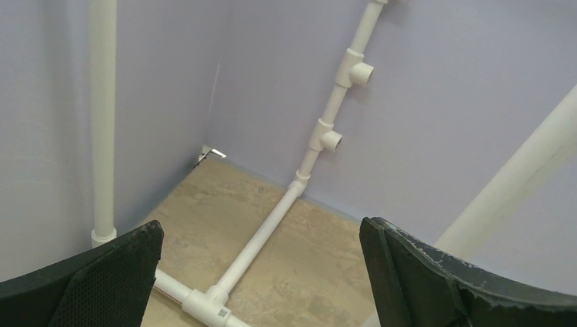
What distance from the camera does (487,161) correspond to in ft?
2.068

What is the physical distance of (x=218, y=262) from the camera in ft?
1.843

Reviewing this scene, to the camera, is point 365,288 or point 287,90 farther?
point 287,90

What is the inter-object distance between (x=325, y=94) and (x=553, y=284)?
2.117 feet

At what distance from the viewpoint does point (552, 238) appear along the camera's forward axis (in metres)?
0.665

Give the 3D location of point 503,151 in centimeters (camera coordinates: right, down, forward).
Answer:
(40.0, -2.2, 61.3)

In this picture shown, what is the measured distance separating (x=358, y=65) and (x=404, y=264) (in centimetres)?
53.3

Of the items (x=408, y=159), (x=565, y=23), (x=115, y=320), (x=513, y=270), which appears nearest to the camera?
(x=115, y=320)

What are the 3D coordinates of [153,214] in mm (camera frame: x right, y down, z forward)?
(-248, 93, 602)

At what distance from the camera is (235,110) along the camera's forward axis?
2.414 feet

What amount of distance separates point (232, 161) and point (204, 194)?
5.82 inches

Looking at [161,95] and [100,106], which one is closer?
[100,106]

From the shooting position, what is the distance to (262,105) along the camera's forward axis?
71.0cm

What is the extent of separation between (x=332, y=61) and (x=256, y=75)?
0.160 metres

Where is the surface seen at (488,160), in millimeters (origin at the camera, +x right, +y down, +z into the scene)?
(382, -6, 629)

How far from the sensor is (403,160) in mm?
680

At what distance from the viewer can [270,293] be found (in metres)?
0.544

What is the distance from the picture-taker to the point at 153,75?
19.28 inches

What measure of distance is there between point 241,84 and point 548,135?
577mm

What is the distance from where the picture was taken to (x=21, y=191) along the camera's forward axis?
348mm

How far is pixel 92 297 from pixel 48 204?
0.388m

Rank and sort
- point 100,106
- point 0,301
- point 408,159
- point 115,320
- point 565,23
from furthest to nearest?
point 408,159 → point 565,23 → point 100,106 → point 115,320 → point 0,301

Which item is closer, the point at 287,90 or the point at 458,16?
the point at 458,16
